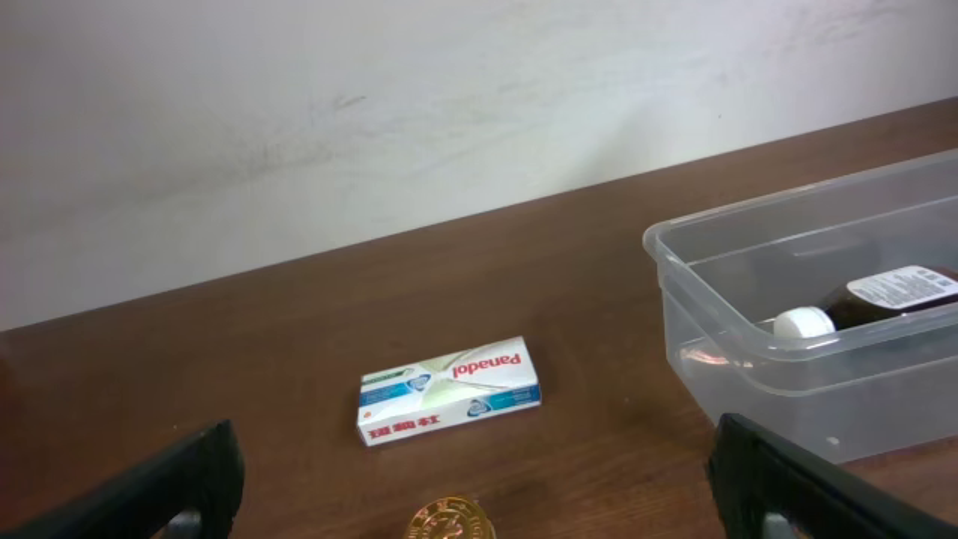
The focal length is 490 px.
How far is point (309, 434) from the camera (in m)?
0.355
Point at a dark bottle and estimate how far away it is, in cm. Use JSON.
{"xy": [889, 294], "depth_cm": 30.1}
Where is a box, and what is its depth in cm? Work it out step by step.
Position in the image: (467, 387)
Edges: (358, 413), (533, 369)
Span in pixels = √((533 − 358)² + (413 − 369)²) = 180 px
Physical span ≈ 12.2 cm
Depth = focal length × physical span ÷ span in pixels = 490 × 12.2 ÷ 180 = 33.2 cm
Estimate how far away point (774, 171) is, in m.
0.567
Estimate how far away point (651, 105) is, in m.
0.608
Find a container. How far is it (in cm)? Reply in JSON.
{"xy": [849, 390], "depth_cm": 21.9}
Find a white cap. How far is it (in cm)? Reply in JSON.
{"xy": [803, 322], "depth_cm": 28.5}
